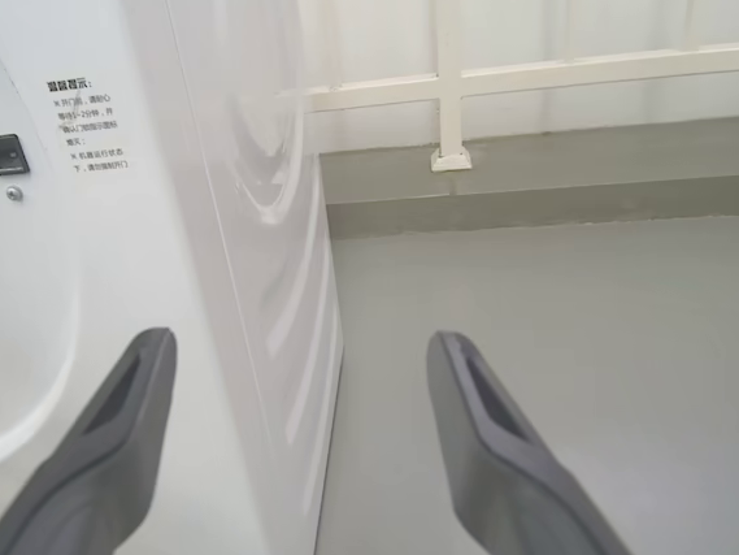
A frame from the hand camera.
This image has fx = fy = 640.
Camera-to-white railing at column 620, row 66 range? 46.1 inches
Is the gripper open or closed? Open
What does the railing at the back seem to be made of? White painted metal
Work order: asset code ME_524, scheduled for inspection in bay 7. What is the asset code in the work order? ME_524
What's the distance from my viewpoint to pixel column 639, row 154? 47.8 inches
Between pixel column 186, row 124 and pixel column 595, row 382, how much farther out is the latter? 19.1 inches
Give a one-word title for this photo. Balcony
